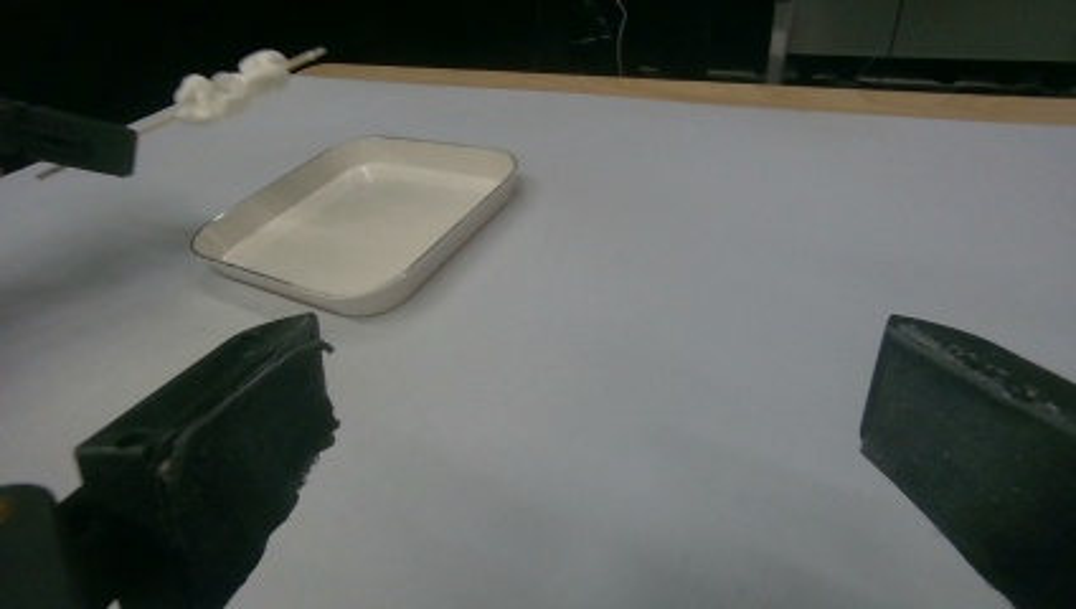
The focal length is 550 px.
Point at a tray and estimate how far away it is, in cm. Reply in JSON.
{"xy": [346, 234], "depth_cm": 31.9}
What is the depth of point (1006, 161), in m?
0.290
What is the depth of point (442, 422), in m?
0.207
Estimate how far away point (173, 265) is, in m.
0.323
